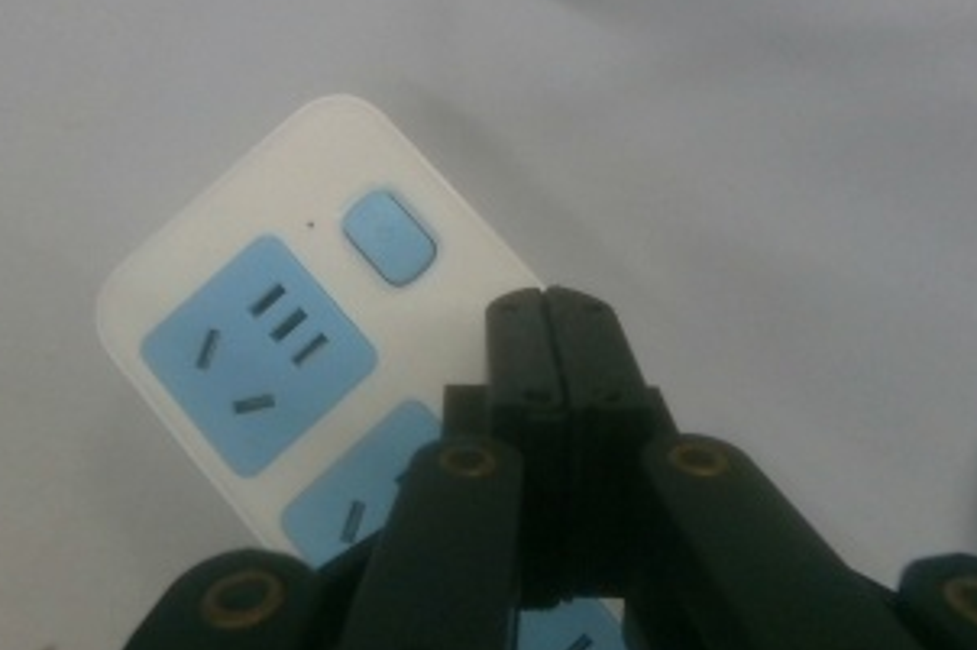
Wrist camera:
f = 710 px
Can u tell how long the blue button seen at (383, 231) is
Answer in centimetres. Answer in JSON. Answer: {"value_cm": 1.9}
